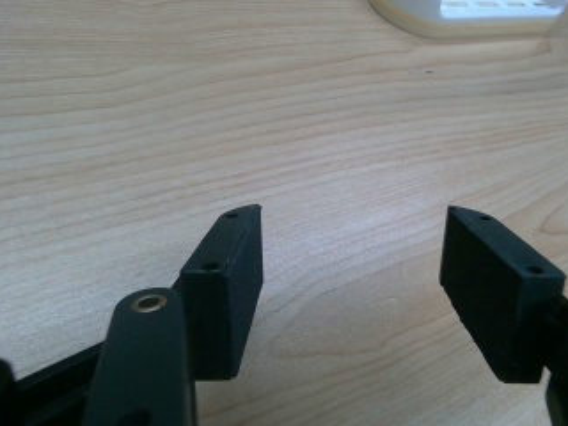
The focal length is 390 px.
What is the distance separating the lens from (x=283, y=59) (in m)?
0.20

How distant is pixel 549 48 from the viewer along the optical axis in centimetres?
26.8

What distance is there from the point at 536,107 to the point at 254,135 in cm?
17.8

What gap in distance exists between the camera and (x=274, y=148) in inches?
6.30

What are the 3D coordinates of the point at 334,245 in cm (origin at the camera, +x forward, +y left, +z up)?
(13.9, -1.9, -1.2)

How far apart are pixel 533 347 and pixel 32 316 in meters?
0.12

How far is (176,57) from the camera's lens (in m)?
0.18

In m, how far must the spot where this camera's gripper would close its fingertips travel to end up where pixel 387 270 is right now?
0.03

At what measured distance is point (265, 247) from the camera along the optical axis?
13.4cm

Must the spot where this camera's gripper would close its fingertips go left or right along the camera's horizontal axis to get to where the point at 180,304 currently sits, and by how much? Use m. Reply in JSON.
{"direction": "left", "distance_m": 0.037}

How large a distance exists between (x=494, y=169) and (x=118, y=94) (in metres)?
0.17

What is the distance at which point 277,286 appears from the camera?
0.13 metres

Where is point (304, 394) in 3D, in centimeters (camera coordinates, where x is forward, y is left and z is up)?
(10.9, -0.6, -5.2)

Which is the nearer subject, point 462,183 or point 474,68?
point 462,183

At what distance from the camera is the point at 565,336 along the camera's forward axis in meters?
0.06

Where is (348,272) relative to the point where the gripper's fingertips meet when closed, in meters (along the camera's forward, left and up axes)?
(0.022, -0.004, -0.013)

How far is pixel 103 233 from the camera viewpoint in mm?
126

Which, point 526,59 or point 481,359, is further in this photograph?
point 526,59

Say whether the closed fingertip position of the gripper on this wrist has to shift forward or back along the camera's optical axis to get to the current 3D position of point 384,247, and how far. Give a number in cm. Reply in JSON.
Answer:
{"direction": "forward", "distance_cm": 3.0}

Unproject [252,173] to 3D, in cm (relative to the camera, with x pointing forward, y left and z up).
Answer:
(15.1, 1.2, 1.5)

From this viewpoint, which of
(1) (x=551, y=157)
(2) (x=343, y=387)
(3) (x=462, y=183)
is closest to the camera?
(2) (x=343, y=387)

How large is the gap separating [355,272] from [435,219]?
0.152ft

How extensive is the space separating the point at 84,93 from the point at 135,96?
0.061 feet

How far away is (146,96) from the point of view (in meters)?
0.16

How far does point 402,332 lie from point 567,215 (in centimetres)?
11.3

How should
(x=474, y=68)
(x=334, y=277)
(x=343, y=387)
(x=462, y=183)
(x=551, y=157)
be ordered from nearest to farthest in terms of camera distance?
(x=343, y=387) → (x=334, y=277) → (x=462, y=183) → (x=551, y=157) → (x=474, y=68)

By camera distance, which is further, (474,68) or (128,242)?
(474,68)
